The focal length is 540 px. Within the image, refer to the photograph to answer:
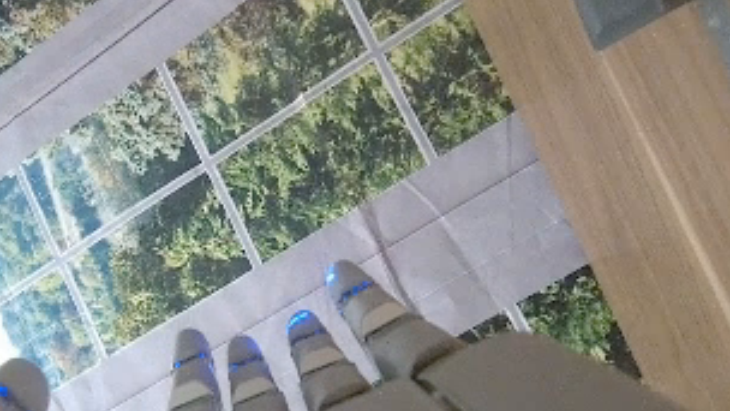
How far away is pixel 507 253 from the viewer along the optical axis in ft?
1.866

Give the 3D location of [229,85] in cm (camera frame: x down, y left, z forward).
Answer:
(-11.7, 14.9, 58.3)

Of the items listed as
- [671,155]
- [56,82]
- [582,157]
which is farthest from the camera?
[56,82]

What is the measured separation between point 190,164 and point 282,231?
0.399 ft

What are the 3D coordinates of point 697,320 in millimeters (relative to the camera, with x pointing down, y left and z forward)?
(78, -223, 428)

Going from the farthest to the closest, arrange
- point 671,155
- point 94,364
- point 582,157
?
point 94,364 > point 582,157 > point 671,155

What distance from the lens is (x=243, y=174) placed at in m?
0.570

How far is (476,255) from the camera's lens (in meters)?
0.567

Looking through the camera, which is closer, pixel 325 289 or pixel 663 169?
pixel 663 169

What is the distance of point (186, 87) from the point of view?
58.2 centimetres

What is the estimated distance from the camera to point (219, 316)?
54.6cm

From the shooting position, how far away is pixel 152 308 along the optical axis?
546 millimetres

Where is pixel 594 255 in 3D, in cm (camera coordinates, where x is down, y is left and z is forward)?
(4.7, -19.9, 54.7)

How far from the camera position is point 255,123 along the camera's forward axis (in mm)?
578

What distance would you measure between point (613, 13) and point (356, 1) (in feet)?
1.168

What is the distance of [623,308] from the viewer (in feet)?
1.762

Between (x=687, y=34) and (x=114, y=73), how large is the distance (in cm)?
51.0

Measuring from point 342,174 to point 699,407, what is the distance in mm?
348

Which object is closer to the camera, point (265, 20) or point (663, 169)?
point (663, 169)

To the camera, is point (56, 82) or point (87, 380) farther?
point (56, 82)

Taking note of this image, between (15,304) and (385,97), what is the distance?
0.462 m

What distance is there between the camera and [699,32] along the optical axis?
0.326m

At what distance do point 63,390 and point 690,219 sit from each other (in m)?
0.578
